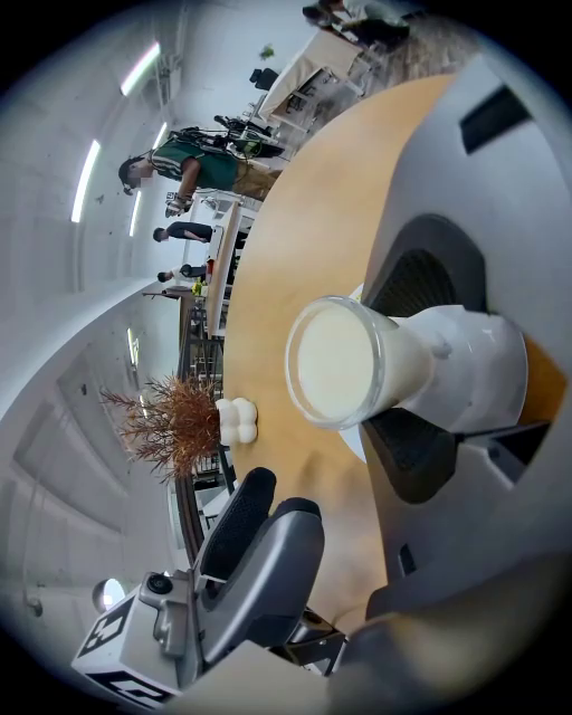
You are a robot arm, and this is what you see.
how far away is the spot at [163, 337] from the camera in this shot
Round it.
208 in

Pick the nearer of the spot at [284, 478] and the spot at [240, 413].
the spot at [284, 478]

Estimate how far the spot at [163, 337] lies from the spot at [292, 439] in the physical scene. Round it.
261 in

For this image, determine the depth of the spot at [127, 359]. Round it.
170 in

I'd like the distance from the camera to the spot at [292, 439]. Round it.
9 in

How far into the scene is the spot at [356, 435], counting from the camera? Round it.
5 in

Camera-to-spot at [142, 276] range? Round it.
170 in

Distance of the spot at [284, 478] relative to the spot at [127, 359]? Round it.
251 in

